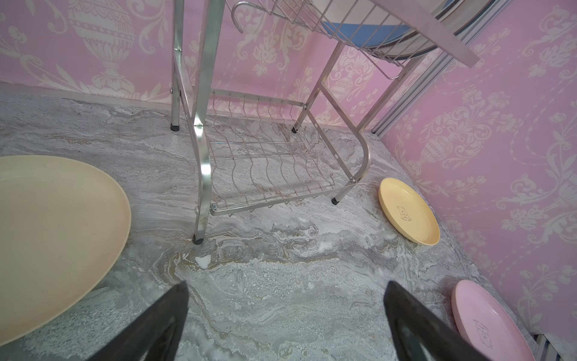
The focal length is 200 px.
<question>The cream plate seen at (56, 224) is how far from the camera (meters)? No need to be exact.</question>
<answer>0.24 meters</answer>
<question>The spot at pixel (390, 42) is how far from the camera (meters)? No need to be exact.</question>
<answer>0.25 meters</answer>
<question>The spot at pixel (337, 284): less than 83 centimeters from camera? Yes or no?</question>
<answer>yes</answer>
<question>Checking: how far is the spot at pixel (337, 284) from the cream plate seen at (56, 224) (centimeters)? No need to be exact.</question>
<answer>41 centimeters</answer>
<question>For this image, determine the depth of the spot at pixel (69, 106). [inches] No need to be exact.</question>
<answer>14 inches</answer>
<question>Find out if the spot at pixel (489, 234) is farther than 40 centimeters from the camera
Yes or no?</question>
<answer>yes</answer>
